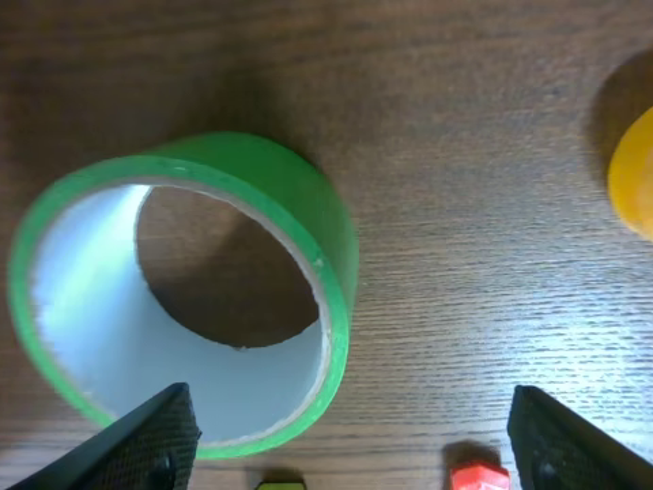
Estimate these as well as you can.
Query: What forward distance along the tool axis separates the fingertips from the green tape roll at column 109, row 347?
Result: Roughly 3.9 cm ahead of the tips.
Query: Quick one: lateral offset from the jaws to the green tape roll at column 109, row 347?
Result: I'd say 7.7 cm left.
